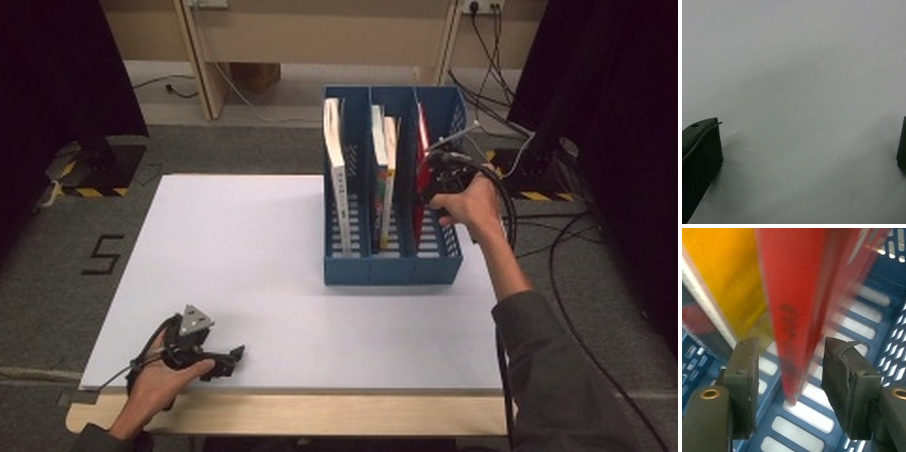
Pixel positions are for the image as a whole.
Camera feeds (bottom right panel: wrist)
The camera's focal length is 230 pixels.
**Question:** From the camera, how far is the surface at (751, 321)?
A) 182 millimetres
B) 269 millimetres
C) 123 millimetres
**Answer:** A)

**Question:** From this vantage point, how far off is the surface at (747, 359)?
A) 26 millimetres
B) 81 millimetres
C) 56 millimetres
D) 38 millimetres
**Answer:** B)

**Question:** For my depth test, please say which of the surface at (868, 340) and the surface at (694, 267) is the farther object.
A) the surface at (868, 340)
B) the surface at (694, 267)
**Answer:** A)

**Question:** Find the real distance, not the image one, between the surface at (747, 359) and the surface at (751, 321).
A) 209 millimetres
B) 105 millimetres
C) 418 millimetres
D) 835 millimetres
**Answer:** B)

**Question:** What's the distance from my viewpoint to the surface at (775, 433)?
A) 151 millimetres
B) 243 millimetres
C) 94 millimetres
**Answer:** B)

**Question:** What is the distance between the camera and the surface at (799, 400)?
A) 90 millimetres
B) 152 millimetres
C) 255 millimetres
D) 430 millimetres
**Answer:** C)

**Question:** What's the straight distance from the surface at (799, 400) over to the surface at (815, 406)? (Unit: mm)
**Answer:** 18 millimetres.

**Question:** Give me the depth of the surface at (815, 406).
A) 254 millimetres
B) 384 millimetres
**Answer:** A)

